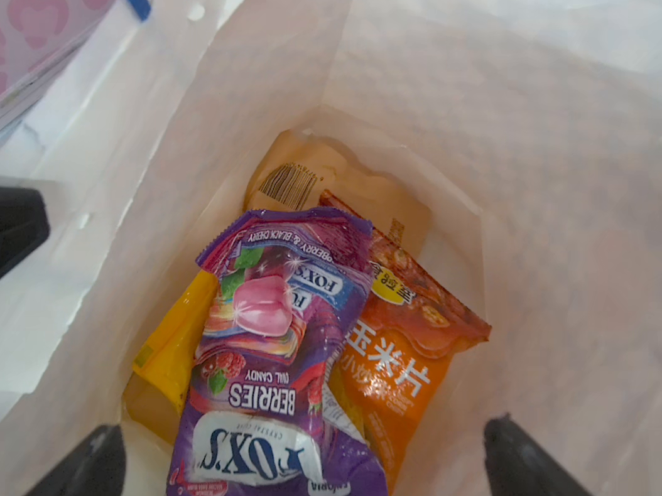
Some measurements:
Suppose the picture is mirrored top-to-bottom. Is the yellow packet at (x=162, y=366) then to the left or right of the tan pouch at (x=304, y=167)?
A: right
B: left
B
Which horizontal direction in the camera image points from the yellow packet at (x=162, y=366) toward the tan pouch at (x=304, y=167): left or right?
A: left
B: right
B
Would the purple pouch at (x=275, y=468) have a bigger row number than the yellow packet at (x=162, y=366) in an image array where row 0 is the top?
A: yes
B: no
A
